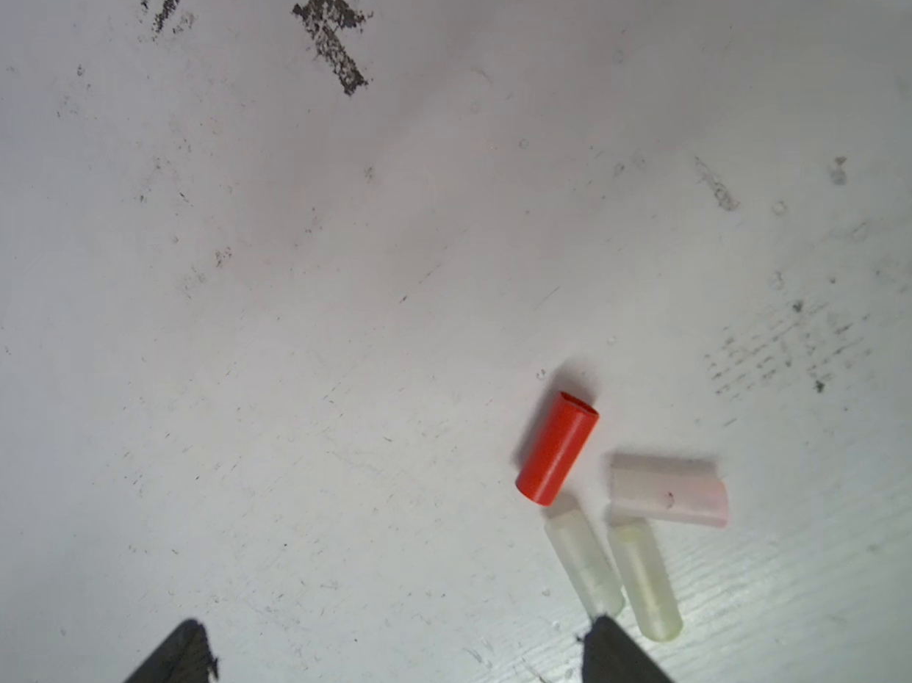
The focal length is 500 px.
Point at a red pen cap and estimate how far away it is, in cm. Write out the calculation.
Location: (556, 457)
Edges: (531, 499), (580, 400)
Apparent span = √((580 − 531)² + (499 − 400)²) = 110 px
Real span ≈ 4.0 cm
Distance = focal length × real span / apparent span = 500 × 4.0 / 110 = 18.2 cm
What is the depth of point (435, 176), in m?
0.201
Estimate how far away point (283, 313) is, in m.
0.233
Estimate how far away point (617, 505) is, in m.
0.180
